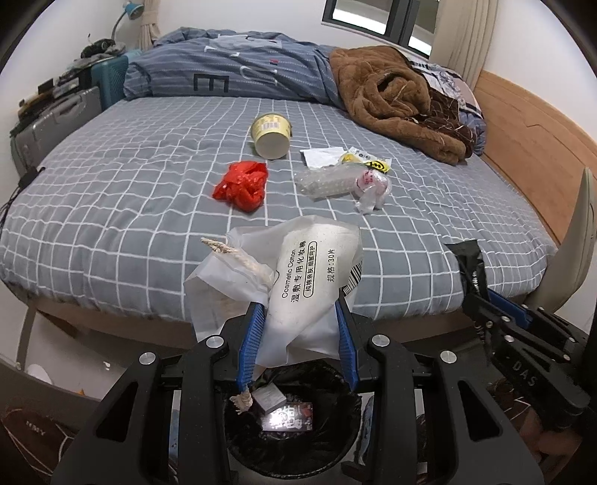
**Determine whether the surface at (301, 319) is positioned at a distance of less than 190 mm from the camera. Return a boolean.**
True

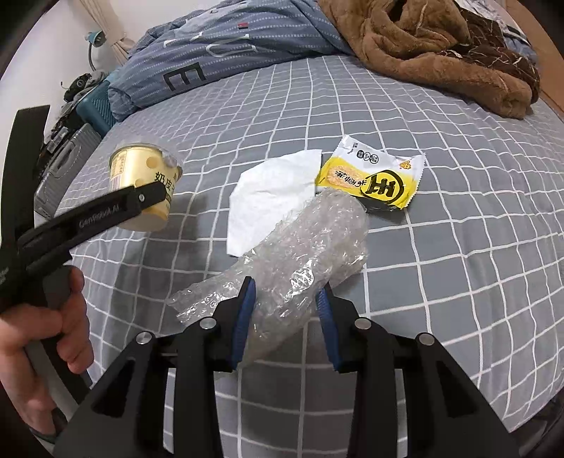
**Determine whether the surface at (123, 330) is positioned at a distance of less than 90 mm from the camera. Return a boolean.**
False

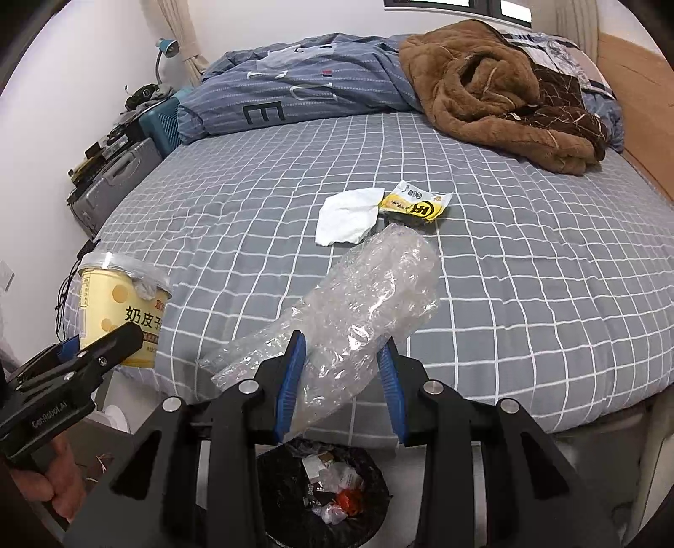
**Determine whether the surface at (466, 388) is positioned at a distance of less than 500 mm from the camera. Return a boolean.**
True

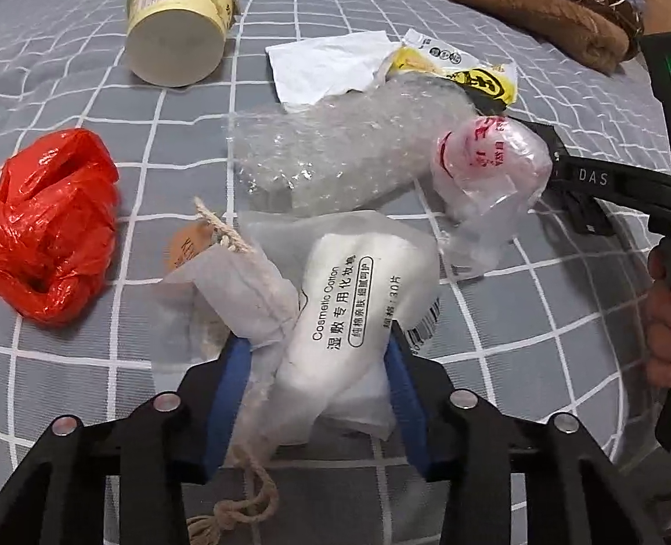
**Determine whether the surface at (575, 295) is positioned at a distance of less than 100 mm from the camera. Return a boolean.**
False

